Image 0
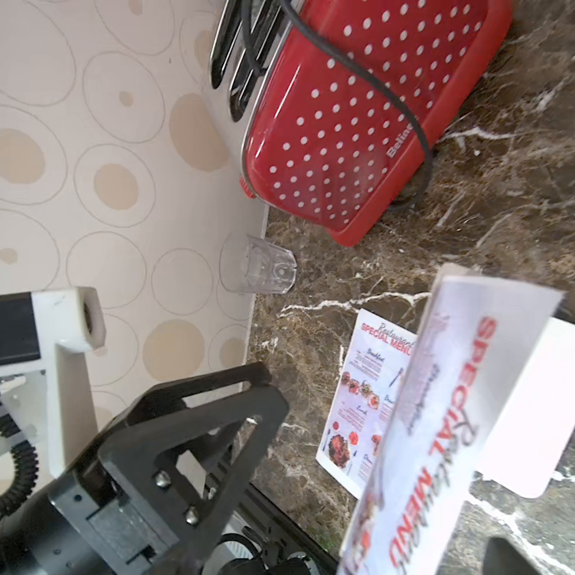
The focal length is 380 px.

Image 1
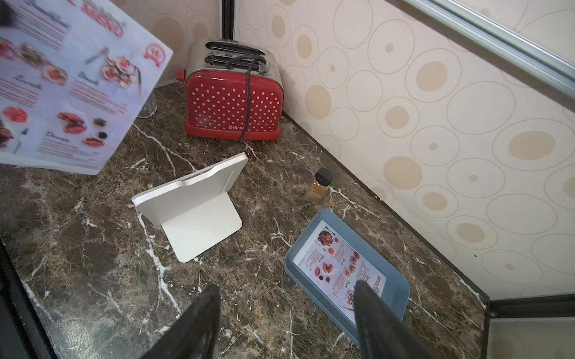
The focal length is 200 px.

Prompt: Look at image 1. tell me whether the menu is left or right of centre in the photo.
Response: left

